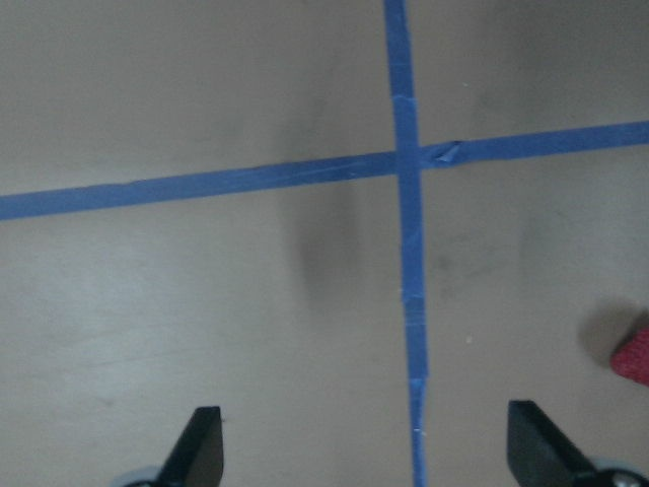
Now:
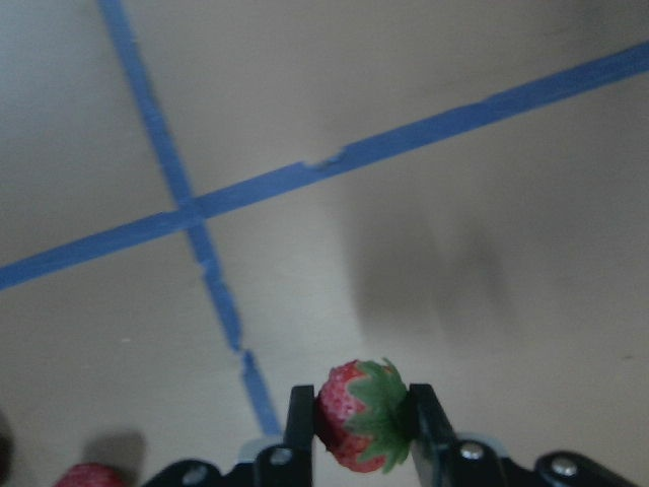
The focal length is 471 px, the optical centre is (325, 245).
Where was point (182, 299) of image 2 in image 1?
out of view
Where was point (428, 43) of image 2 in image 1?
[77, 118]
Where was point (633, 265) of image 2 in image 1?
[241, 346]
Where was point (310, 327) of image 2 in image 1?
out of view
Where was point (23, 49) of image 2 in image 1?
out of view
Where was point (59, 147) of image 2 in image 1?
out of view
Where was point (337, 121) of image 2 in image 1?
out of view
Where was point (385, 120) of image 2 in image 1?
[30, 180]
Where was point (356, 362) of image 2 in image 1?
out of view
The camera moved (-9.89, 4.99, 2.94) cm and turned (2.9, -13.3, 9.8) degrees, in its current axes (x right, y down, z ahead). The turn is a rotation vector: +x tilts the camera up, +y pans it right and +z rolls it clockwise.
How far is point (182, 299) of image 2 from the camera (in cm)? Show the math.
Match in image 1: out of view, so can't triangulate
Depth by eye ~ 20.7 cm
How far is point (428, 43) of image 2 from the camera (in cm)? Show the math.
Match in image 1: (77, 118)
Lens distortion: small
Without the rotation = (77, 118) rotated by (-2.9, 13.3, -9.8) degrees = (191, 184)
Parallax in x = 191 - 428 = -237 px
Pixels from centre = 191 - 325 = -134 px
Depth = (focal length * move right - pixels from centre * move ahead) / parallax = (471 * (-9.89) - (-134) * 2.94) / (-237) = (-4658.19 - (-393.96)) / (-237) = -4264.23 / (-237) = 18.0 cm
